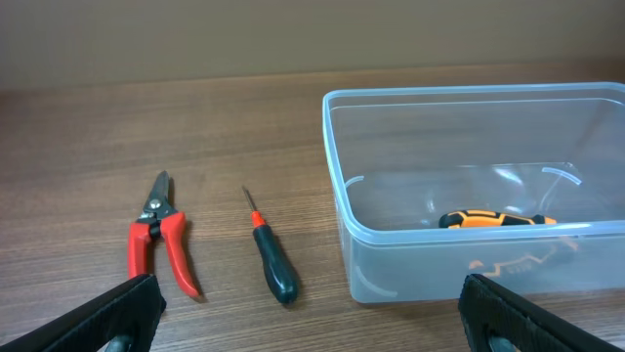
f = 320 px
**Question:** Based on this wrist cam shot, is the screwdriver at column 280, row 277 left of where the TCP is now?
**Answer:** yes

**Question:** Side of the container at column 511, row 150 with respect to the end effector: left or right? Answer in a sentence.
**Answer:** In this image, the container at column 511, row 150 sits on the gripper's right.

**Question:** What's the forward offset of the screwdriver at column 280, row 277 from the fingertips along the tool axis? No need to be exact. Answer in a sentence.
**Answer:** The approach depth from the fingertips to the screwdriver at column 280, row 277 is about 0.12 m.

**Question:** Still short of the container at column 511, row 150 after the jaws advance 0.13 m straight ahead?
**Answer:** yes

